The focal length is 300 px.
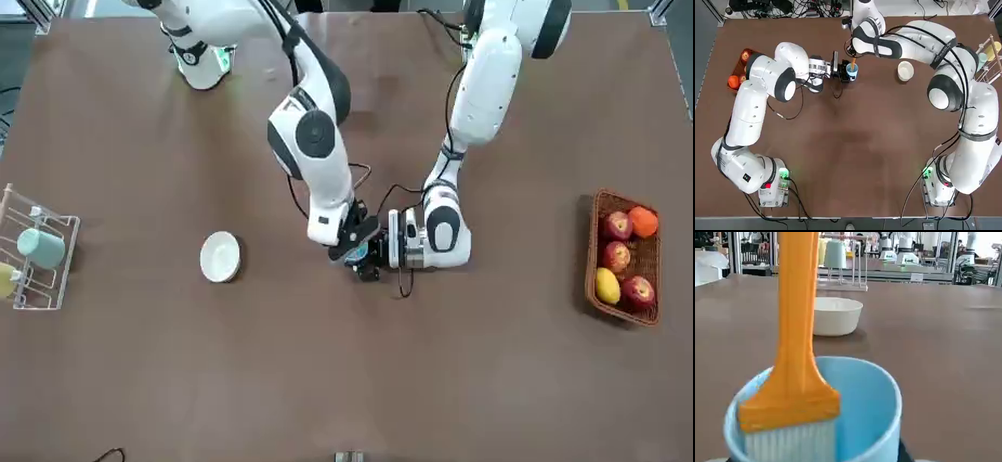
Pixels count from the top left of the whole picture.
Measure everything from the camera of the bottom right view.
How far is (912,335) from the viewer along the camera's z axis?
518mm

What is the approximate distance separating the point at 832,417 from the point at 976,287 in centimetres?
134.7

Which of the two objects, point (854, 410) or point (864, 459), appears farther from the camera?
point (854, 410)

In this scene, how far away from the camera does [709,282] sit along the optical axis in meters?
1.056

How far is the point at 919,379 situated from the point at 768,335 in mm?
258

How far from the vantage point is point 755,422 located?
0.102m

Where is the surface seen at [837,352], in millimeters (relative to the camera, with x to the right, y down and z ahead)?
(-15, 8, 416)

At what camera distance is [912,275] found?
188.3 centimetres

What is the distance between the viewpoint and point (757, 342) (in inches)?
17.24

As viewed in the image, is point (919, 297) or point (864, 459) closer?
point (864, 459)

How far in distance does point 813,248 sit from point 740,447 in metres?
0.073

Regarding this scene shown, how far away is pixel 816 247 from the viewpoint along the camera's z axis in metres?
0.097

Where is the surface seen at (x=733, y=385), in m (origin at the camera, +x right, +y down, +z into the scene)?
(-0.120, 0.041, 0.305)

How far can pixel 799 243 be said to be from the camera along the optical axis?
9.5 cm

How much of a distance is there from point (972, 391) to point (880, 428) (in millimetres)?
223

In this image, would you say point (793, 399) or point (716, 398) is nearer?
point (793, 399)

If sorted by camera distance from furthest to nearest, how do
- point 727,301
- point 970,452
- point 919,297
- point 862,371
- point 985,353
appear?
1. point 919,297
2. point 727,301
3. point 985,353
4. point 970,452
5. point 862,371

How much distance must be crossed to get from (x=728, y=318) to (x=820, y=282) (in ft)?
1.995

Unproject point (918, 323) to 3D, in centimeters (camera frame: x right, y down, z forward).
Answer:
(14.1, -4.7, 59.9)

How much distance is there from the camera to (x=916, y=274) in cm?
189.4

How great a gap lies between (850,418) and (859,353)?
0.894 ft

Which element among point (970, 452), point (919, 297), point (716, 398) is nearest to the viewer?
point (970, 452)

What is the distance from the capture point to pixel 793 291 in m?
0.097
